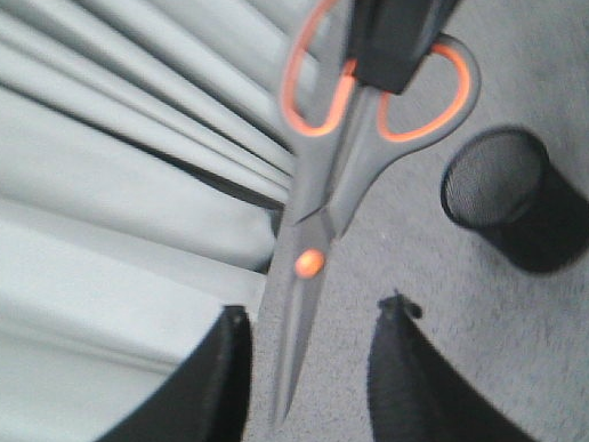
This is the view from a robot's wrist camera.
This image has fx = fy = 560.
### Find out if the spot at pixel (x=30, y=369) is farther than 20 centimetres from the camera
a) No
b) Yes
b) Yes

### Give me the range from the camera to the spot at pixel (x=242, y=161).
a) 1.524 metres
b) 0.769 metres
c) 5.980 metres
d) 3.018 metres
b) 0.769 metres

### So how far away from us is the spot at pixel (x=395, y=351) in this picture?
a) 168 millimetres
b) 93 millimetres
b) 93 millimetres

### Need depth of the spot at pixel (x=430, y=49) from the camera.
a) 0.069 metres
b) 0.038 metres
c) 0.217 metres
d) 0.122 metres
c) 0.217 metres

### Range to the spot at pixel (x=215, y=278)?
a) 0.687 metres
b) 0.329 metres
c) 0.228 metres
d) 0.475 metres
a) 0.687 metres

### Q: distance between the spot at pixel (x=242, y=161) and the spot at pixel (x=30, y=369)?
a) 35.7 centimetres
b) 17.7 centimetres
a) 35.7 centimetres

